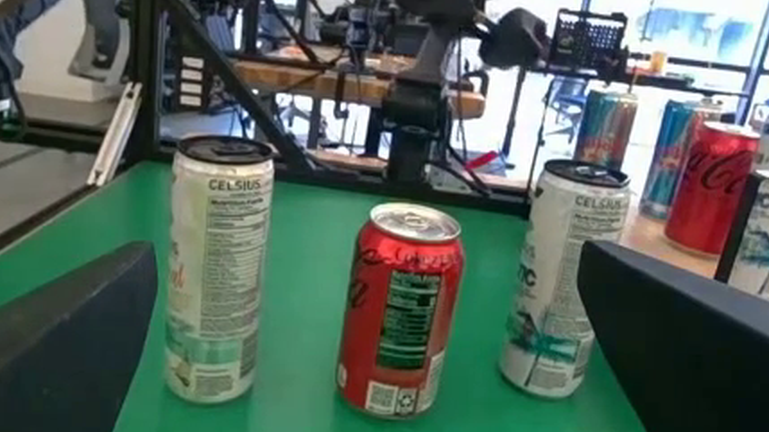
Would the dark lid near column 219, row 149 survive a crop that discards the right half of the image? Yes.
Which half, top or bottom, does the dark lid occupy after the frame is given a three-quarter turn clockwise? Bottom.
